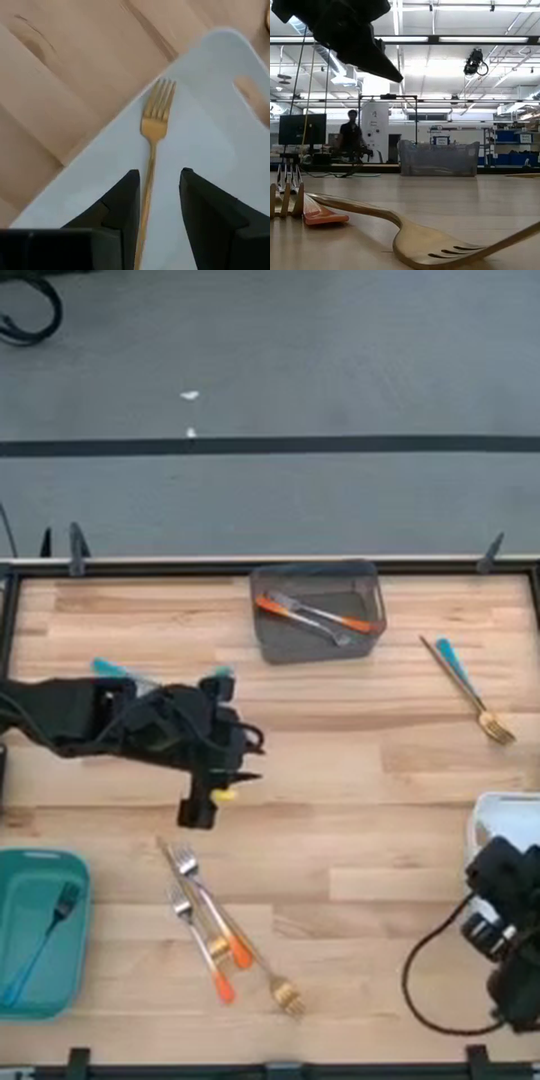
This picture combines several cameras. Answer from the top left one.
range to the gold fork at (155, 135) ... 8.4 in.
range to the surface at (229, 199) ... 3.0 in.
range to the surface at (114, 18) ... 8.1 in.
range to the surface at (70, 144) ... 7.6 in.
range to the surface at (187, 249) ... 8.7 in.
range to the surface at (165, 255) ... 8.4 in.
